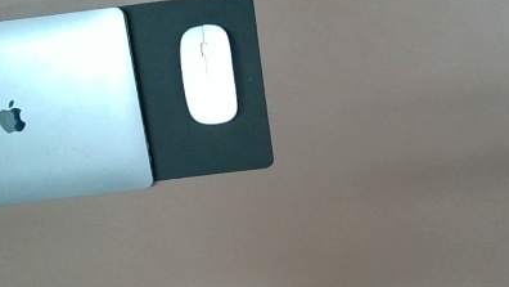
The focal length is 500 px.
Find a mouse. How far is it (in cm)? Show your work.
Pixel: (207, 74)
Edges: (201, 26), (214, 123)
Size in the image = √((214 - 201)² + (123 - 26)²) = 98 px
Physical size ≈ 11.3 cm
Distance = focal length × physical size / size in the image = 500 × 11.3 / 98 = 57.7 cm
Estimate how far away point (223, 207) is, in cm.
61.7
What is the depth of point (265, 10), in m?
0.578
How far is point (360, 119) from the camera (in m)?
0.603
